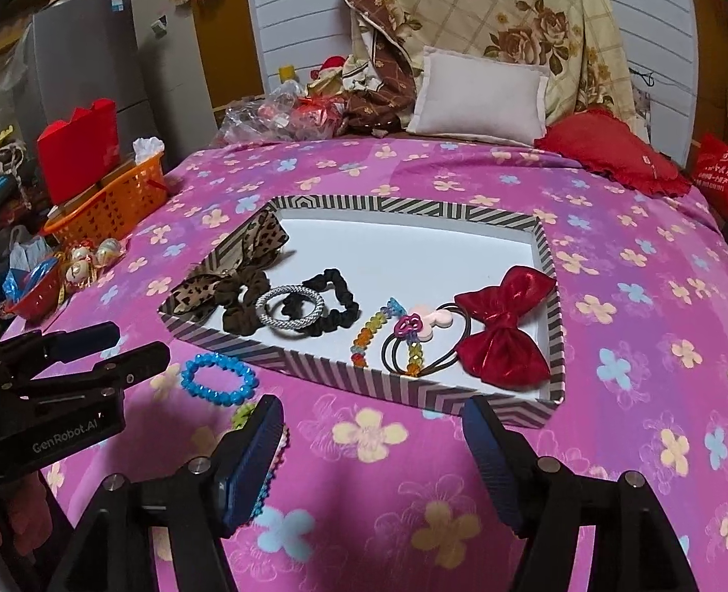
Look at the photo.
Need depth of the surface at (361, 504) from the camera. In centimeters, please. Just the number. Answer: 15.6
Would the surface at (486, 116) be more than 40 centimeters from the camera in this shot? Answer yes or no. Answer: Yes.
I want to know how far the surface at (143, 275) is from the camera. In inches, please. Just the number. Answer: 15.3
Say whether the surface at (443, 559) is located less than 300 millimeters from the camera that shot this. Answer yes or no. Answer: Yes.
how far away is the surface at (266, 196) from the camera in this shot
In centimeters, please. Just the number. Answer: 48.1
